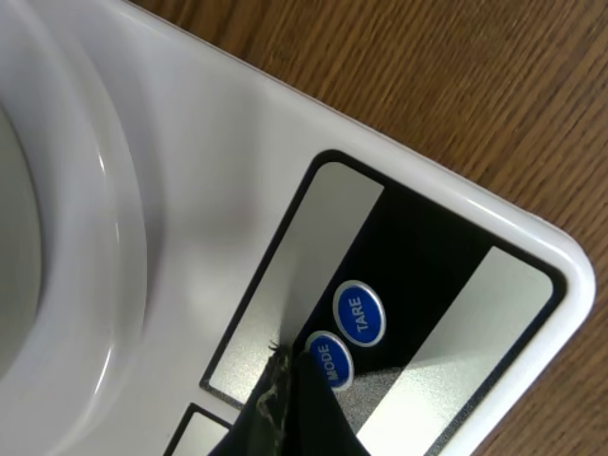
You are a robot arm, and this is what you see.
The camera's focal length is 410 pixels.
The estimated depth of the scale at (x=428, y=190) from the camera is 3 in.
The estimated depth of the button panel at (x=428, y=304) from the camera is 3 in.
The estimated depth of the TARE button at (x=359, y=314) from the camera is 4 in.
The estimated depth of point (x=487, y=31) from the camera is 4 in.
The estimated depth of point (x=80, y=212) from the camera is 3 in.
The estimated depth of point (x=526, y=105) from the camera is 4 in.
